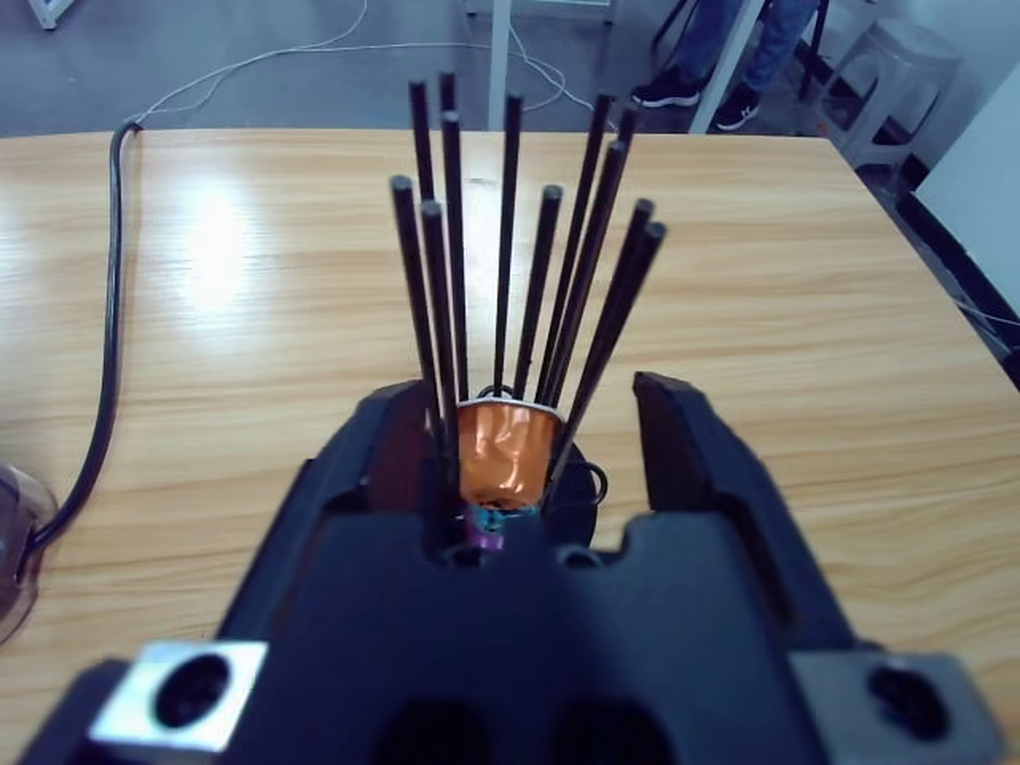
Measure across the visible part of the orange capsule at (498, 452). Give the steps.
Physical size ≈ 2.2 cm
Edge pixels: (460, 446), (548, 460)
Size in the image = √((548 - 460)² + (460 - 446)²) = 89 px
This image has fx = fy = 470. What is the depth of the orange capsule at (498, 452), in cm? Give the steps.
Depth = focal length · physical size / size in the image = 470 · 2.2 / 89 = 11.6 cm
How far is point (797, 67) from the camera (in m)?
2.290
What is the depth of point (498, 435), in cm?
11.7
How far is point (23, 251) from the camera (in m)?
0.310
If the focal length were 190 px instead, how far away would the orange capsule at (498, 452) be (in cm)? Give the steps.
Depth = focal length · physical size / size in the image = 190 · 2.2 / 89 = 4.7 cm
